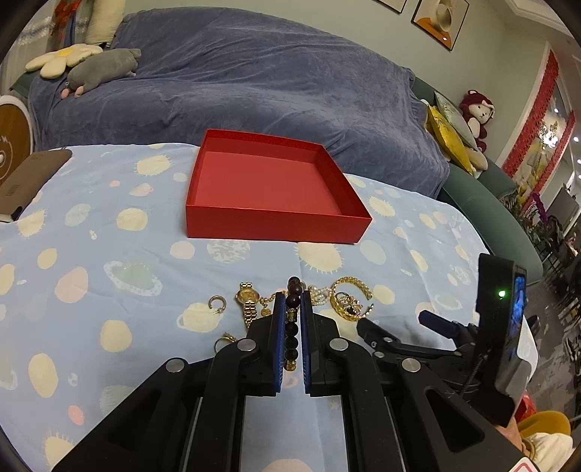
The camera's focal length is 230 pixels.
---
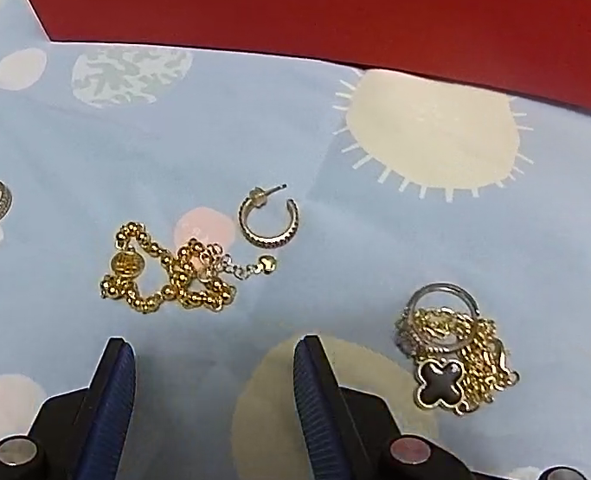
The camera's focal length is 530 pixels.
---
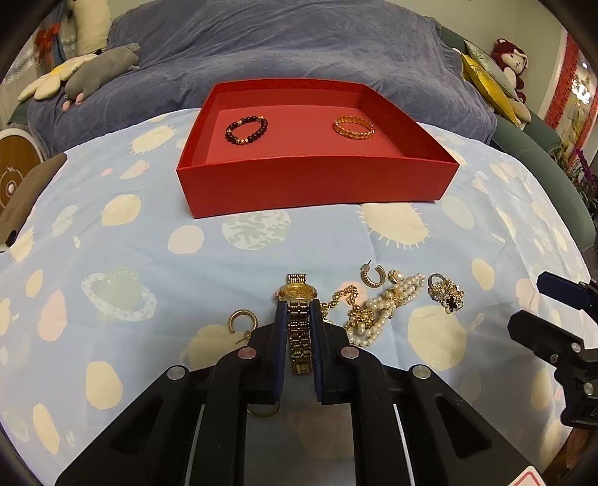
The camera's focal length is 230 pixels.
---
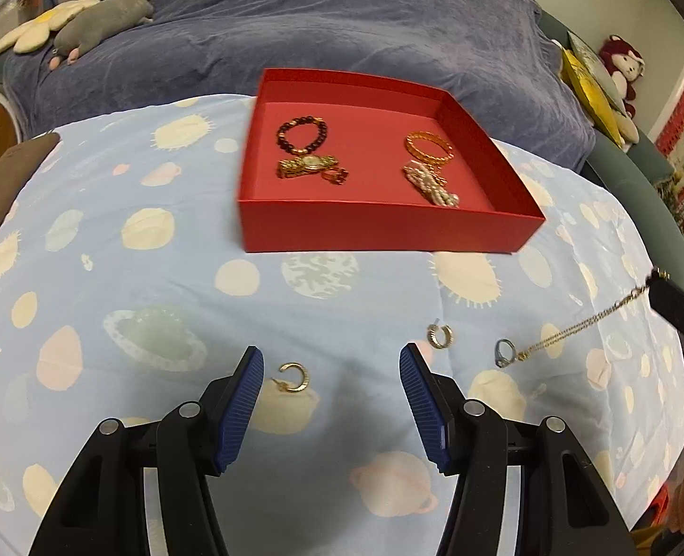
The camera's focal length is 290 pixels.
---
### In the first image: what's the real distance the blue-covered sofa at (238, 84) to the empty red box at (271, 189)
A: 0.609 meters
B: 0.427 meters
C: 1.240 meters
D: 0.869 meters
D

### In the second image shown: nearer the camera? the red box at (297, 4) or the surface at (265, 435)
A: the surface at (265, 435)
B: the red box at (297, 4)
A

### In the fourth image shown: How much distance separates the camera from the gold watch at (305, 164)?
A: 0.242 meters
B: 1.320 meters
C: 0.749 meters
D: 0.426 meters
A

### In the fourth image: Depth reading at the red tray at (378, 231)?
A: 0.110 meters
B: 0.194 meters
B

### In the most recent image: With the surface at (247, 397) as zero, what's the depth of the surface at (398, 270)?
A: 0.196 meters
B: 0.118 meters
B

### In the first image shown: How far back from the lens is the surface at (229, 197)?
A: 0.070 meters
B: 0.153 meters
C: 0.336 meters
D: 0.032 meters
C

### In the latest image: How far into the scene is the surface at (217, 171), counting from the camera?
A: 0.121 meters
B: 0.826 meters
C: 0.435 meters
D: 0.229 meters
D

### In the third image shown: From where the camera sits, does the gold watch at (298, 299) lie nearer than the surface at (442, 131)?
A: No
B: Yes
B

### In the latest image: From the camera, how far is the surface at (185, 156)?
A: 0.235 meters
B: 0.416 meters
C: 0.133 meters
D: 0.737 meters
A

